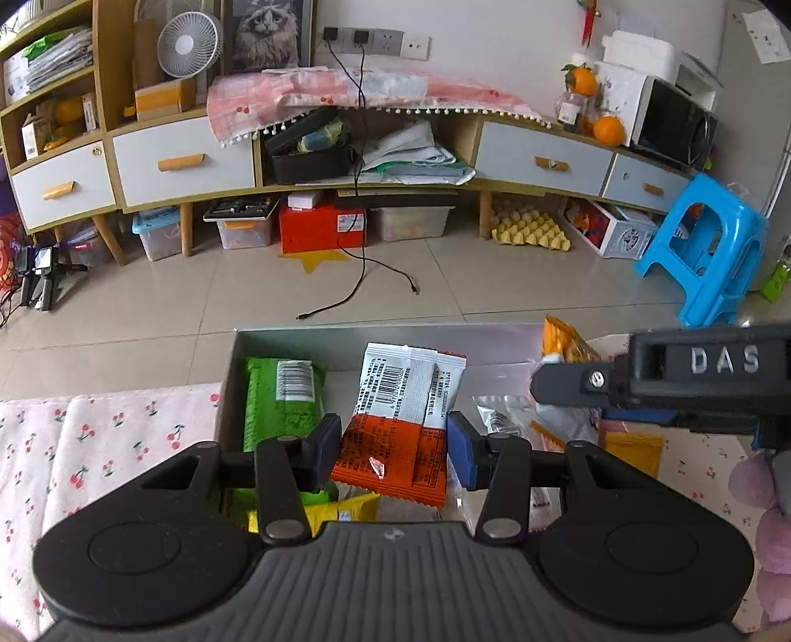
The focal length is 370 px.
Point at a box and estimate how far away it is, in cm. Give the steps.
Position in the image: (322, 228)
Edges: (280, 229), (363, 227)
Span in the image = √((363 - 280)² + (229 - 227)²) = 83 px
Real span ≈ 21.6 cm
Depth = focal length × real span / span in the image = 370 × 21.6 / 83 = 96.3 cm
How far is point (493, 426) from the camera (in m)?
0.22
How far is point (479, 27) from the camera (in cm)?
78.8
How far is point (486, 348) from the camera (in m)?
0.27
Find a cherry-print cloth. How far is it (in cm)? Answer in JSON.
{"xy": [100, 447], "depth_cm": 19.0}
